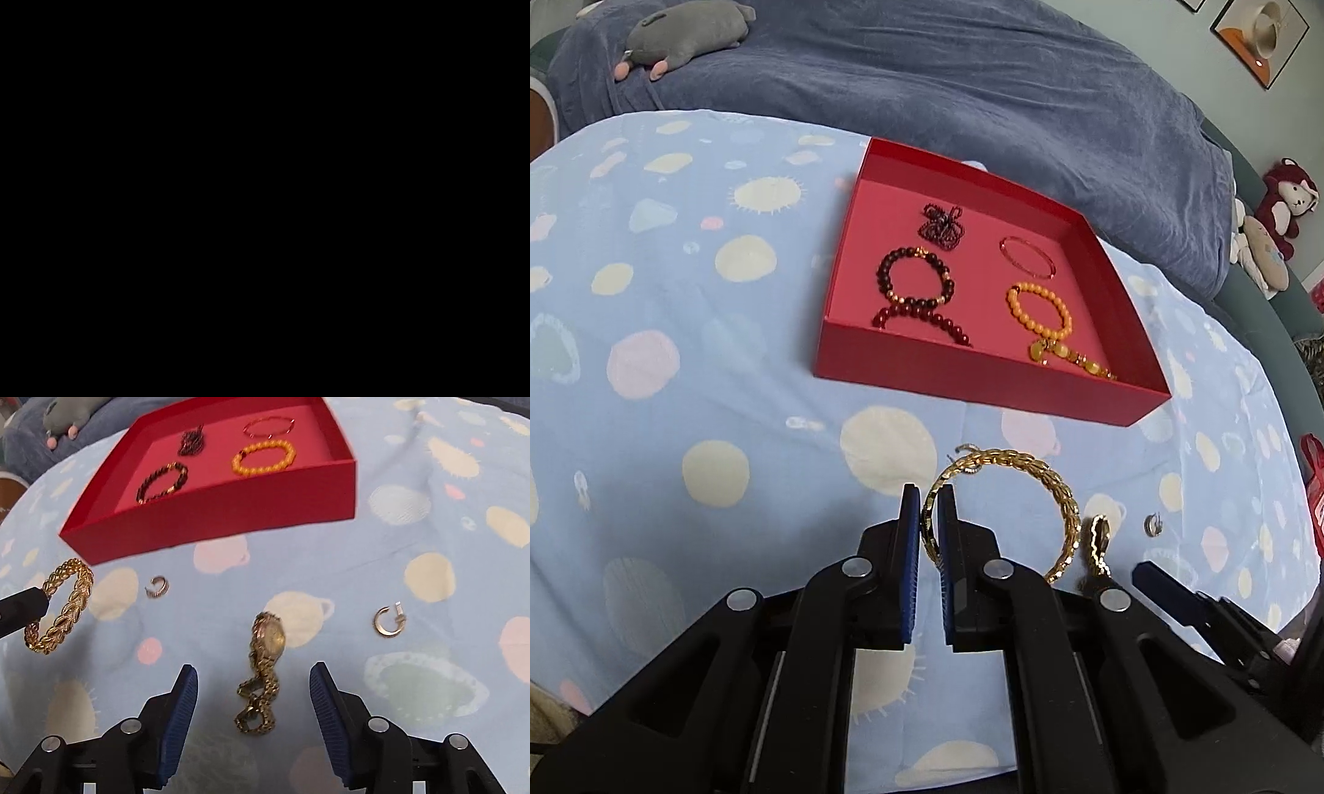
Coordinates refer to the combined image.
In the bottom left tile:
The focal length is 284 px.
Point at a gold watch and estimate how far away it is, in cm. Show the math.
Location: (263, 674)
Edge pixels: (252, 734), (268, 611)
Size in the image = √((268 - 252)² + (734 - 611)²) = 124 px
True size ≈ 6.6 cm
Depth = focal length × true size / size in the image = 284 × 6.6 / 124 = 15.1 cm
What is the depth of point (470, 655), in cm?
12.1
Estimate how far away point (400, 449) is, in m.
0.218
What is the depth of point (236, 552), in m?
0.198
